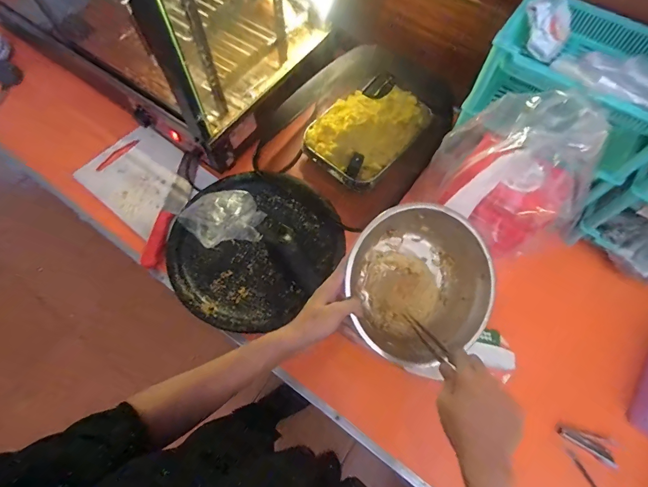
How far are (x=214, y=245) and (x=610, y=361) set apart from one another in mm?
840

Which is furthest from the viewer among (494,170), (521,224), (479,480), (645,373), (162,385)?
(645,373)

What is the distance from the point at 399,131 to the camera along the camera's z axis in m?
0.787

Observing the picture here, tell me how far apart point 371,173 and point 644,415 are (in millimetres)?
676

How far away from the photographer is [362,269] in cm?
57.0

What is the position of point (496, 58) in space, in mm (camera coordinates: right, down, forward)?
(280, -300, 565)

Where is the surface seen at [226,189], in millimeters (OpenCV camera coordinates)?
(-207, -116, 745)

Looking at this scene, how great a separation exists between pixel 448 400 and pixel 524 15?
0.603 meters

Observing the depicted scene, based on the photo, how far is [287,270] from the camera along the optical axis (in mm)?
700

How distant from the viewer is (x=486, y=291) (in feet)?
1.758

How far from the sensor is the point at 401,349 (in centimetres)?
53.5

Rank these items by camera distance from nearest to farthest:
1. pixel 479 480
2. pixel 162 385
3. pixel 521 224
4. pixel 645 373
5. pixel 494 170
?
pixel 479 480
pixel 162 385
pixel 494 170
pixel 521 224
pixel 645 373

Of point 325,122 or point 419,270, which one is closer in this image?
point 419,270

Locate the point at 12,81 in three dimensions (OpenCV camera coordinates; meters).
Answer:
(-0.901, -0.468, 1.007)

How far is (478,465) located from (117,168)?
902mm

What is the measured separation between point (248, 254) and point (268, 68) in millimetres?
430

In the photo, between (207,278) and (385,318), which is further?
(207,278)

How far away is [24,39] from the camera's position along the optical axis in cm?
96.7

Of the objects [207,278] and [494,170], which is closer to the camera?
[494,170]

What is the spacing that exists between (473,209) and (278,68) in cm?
53.6

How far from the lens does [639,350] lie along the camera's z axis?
2.270 ft

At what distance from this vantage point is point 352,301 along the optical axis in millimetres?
474

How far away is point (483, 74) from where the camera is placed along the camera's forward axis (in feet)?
1.974
